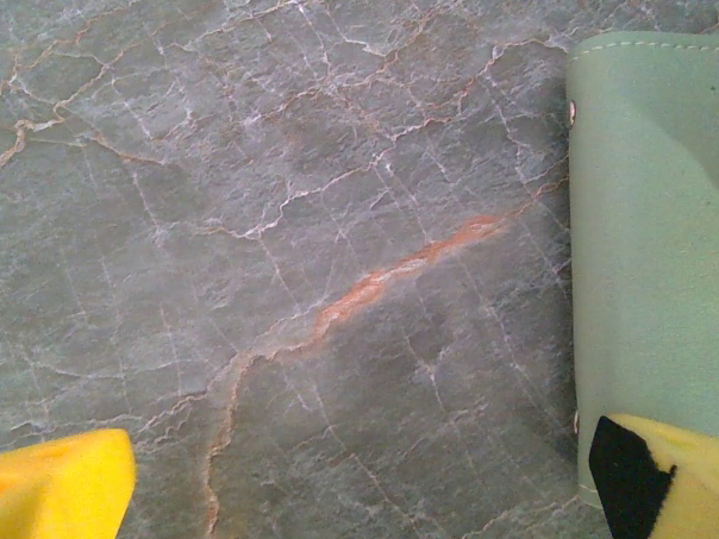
the spot at (57, 495) / the counter at (277, 160) distance:
8.8 cm
camera-to-counter at (277, 160) distance:
12.6 cm
the spot at (533, 471) ↔ the spot at (230, 468) distance:
7.3 cm
